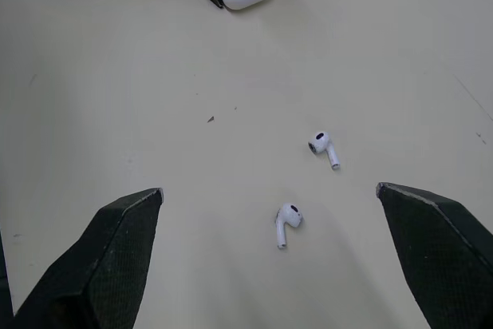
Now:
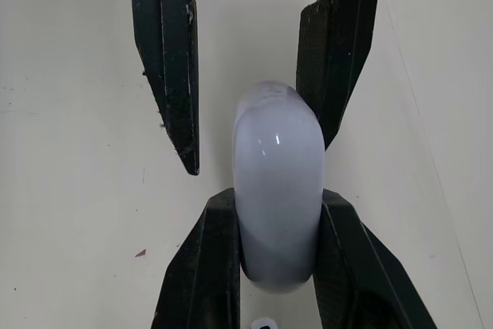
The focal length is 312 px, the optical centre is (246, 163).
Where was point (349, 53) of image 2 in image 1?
moved
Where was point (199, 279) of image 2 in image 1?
on the gripper
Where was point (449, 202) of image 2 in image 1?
[425, 29]
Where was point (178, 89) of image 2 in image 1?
moved
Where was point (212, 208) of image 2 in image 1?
on the gripper
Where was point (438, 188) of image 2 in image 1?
[413, 23]
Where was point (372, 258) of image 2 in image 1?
on the gripper
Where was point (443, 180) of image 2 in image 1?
[415, 17]
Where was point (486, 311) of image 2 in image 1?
[480, 90]
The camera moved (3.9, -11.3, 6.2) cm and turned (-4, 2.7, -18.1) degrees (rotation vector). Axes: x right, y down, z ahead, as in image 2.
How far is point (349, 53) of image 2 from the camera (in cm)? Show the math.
In image 1: it moved, so can't triangulate
Depth ≈ 8.5 cm
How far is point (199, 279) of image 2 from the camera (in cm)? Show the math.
In image 1: it moves with the camera, so can't triangulate
Depth ≈ 6.2 cm
